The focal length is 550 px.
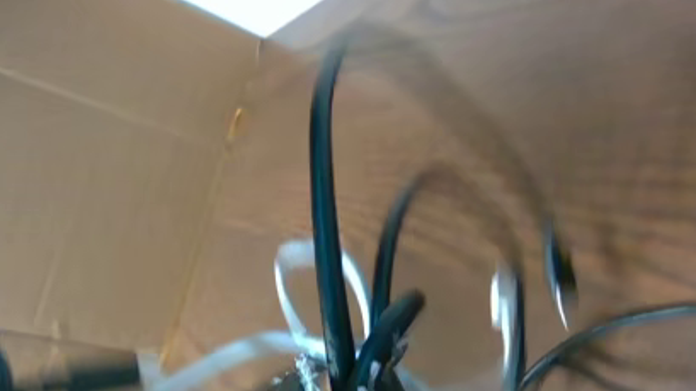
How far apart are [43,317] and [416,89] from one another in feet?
2.318

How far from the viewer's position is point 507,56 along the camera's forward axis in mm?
422

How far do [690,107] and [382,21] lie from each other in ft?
1.269

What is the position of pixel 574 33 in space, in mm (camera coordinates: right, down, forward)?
(149, -107, 373)

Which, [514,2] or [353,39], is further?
[353,39]

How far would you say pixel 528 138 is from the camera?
14.88 inches

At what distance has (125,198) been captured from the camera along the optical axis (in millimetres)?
910

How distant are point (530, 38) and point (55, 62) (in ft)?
2.457

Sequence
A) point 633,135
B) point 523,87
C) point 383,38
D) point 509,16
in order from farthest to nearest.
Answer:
point 383,38 → point 509,16 → point 523,87 → point 633,135

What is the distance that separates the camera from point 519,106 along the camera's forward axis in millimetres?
395

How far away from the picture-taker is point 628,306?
28.2 centimetres

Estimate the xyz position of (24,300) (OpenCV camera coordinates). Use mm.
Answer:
(-510, 165, 841)

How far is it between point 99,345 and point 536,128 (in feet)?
2.642

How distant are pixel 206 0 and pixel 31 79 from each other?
0.303 m

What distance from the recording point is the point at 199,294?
34.38 inches

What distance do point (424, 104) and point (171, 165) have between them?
58.3 cm

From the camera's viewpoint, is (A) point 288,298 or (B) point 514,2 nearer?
(B) point 514,2

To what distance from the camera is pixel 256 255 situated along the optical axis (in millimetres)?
725

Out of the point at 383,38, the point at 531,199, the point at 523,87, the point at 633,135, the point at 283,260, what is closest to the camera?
the point at 633,135

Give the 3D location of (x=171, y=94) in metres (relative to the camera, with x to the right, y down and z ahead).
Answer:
(-0.304, -0.173, 0.944)

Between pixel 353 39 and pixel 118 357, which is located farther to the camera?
pixel 118 357

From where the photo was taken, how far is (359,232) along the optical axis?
20.66 inches

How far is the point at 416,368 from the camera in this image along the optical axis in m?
0.399
